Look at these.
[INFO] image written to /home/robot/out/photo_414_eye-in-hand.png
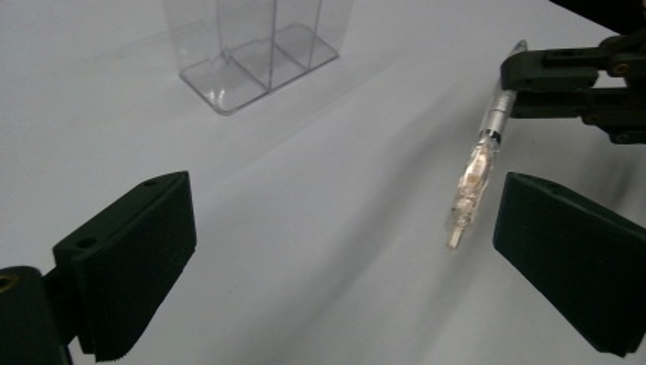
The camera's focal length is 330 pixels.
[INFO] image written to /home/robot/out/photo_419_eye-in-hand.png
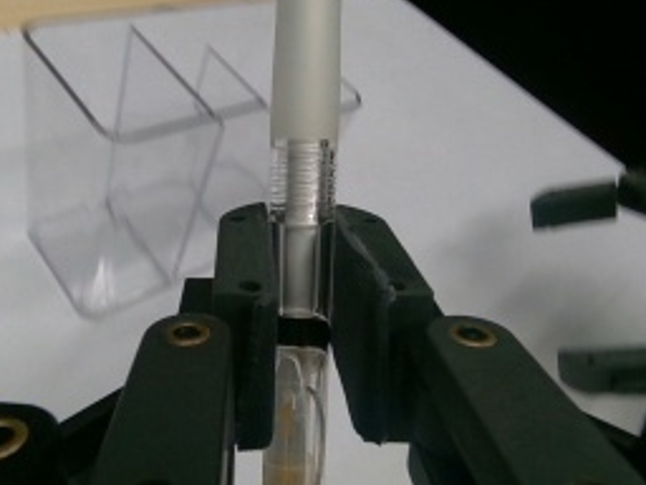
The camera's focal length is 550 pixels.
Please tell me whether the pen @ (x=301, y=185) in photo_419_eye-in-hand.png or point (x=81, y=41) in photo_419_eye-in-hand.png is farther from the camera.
Point (x=81, y=41) in photo_419_eye-in-hand.png.
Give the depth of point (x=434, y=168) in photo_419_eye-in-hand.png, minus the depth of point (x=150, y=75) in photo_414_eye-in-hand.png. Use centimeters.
15.0cm.
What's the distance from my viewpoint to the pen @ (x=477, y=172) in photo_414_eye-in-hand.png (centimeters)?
14.8cm.
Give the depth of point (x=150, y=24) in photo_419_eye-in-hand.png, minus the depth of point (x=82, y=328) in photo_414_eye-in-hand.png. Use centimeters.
14.6cm.
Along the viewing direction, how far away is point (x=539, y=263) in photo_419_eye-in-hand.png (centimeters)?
36.9cm.
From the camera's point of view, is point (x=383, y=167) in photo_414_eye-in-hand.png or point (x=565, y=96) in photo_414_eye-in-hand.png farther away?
Point (x=383, y=167) in photo_414_eye-in-hand.png.
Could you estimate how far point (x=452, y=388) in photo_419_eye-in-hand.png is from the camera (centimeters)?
6.8cm.
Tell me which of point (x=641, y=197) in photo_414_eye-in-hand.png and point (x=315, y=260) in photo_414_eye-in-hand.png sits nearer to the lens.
Point (x=315, y=260) in photo_414_eye-in-hand.png.
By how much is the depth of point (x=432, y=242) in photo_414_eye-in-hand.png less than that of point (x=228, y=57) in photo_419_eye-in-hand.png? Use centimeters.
4.1cm.
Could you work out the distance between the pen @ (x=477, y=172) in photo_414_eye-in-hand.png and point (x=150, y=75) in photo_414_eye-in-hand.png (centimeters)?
23.3cm.
